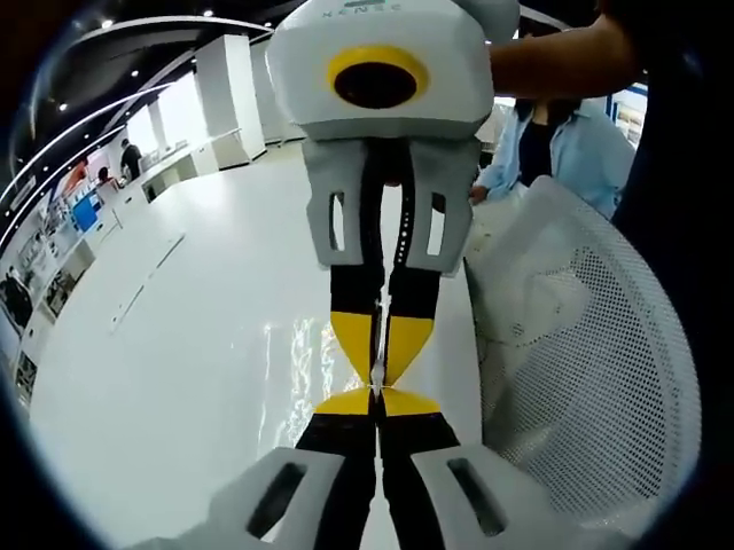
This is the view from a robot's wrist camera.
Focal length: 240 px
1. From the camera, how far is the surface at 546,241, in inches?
8.3 in
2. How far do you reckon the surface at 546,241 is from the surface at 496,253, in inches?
3.0 in
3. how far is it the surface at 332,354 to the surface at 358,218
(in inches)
6.7 in
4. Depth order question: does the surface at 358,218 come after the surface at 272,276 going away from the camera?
No
